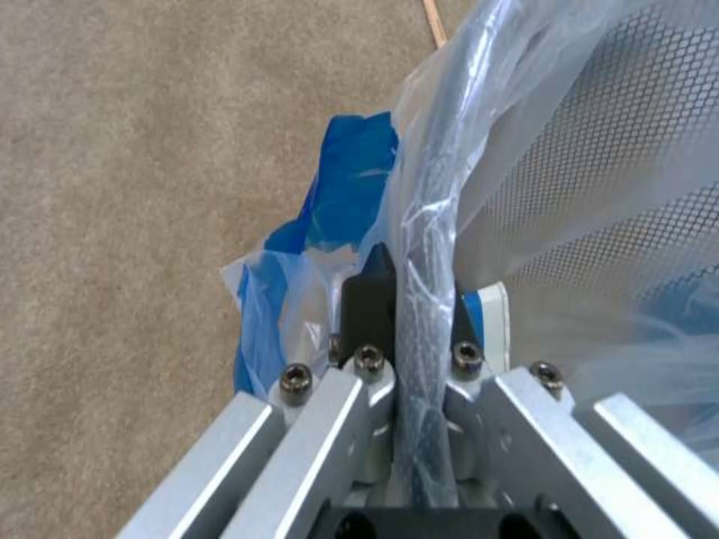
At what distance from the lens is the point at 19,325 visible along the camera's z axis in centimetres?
34.9

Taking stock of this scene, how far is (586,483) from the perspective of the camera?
61 millimetres

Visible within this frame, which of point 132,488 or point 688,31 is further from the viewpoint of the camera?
point 132,488

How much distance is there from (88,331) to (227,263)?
0.144 m

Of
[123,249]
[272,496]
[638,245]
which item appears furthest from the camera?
[123,249]

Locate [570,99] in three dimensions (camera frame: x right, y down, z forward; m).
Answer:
(0.101, -0.061, 0.173)

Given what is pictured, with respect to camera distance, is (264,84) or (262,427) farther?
(264,84)

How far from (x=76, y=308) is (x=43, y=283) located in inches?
1.52

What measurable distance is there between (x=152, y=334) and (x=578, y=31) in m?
0.401

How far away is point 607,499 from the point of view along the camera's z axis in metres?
0.058

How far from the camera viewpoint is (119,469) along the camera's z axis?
335mm

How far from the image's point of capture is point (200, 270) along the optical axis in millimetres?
409

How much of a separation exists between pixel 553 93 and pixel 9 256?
0.490 m

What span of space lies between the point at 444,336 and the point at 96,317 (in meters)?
0.398

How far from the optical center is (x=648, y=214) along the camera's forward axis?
0.189 meters

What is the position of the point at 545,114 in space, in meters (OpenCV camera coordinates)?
(0.091, -0.057, 0.177)

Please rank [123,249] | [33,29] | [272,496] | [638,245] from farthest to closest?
1. [33,29]
2. [123,249]
3. [638,245]
4. [272,496]

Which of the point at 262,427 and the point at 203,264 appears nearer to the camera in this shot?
the point at 262,427

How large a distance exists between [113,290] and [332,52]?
1.267ft

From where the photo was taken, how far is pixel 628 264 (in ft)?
0.670

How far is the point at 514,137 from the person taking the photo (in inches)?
7.17

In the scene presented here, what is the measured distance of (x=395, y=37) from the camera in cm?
60.0

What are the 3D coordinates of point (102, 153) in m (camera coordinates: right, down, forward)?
(-0.300, -0.103, 0.421)
